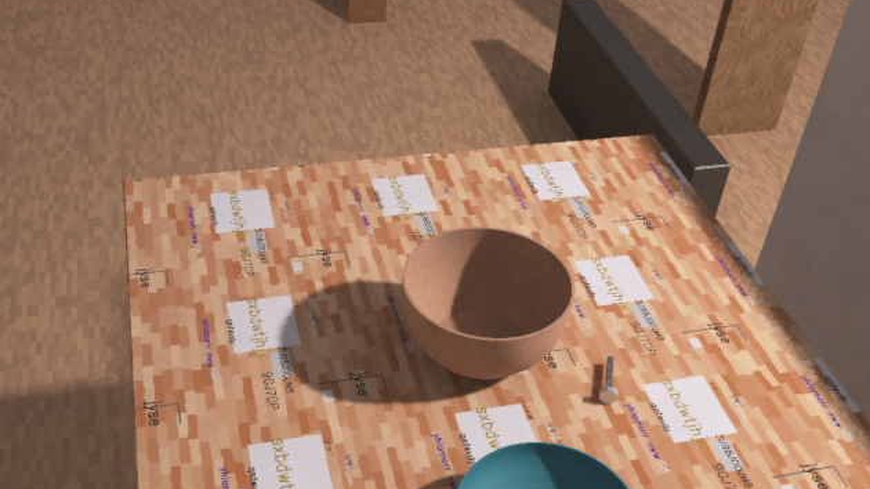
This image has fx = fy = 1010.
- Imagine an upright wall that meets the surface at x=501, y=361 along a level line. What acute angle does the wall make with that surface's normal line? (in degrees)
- ~81 degrees.
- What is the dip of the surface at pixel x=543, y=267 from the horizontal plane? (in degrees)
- ~84 degrees.
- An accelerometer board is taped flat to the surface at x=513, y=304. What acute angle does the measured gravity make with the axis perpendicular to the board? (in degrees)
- ~49 degrees.
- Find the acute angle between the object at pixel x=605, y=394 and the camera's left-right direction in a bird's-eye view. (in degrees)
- ~80 degrees.
